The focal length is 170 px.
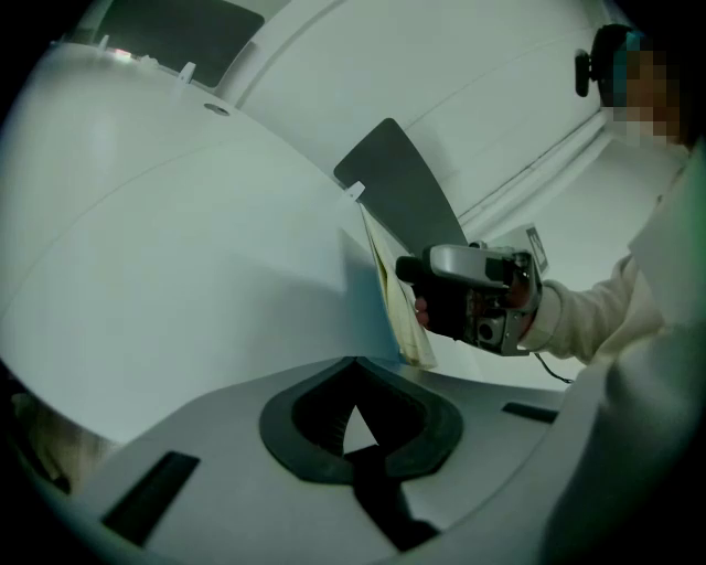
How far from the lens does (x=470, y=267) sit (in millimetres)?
113

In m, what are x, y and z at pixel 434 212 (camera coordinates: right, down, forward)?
(0.312, -0.258, 0.584)

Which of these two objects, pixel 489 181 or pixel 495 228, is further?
pixel 495 228

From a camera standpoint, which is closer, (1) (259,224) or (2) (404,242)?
(1) (259,224)

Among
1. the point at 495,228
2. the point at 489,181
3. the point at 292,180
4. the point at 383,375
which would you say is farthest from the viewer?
the point at 495,228

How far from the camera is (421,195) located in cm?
53.1

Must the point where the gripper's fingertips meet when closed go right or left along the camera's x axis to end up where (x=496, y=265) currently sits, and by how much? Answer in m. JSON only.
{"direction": "right", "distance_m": 0.109}

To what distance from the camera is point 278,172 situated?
0.265 metres

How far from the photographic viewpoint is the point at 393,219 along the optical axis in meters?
0.601

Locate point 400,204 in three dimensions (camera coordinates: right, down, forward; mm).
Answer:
(169, -266, 556)

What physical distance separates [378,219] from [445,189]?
36.6cm

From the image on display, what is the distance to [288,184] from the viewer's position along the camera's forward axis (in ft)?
0.880

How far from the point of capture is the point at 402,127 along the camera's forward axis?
1.465ft

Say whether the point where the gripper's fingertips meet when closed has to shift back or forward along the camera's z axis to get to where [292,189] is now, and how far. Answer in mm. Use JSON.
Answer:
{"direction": "forward", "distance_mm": 161}

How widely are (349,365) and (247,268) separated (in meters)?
0.119

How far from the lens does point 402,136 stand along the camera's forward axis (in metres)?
0.381

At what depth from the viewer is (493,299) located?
150 mm

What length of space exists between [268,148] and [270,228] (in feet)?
0.894

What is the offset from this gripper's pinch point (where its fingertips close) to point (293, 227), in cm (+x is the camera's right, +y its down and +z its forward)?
(-9.0, -12.4, 10.7)

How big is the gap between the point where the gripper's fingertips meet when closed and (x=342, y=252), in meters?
0.202

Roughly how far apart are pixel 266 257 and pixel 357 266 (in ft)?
0.560

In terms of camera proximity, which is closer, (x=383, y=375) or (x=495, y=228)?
(x=383, y=375)

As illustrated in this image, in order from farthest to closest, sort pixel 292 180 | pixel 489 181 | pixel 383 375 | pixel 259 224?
pixel 489 181, pixel 292 180, pixel 259 224, pixel 383 375

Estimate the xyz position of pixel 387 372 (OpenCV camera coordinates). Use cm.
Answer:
(1.8, 4.9, 8.0)

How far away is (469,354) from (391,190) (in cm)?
80.0

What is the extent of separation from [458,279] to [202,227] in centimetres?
22.2

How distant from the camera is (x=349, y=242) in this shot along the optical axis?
323 mm
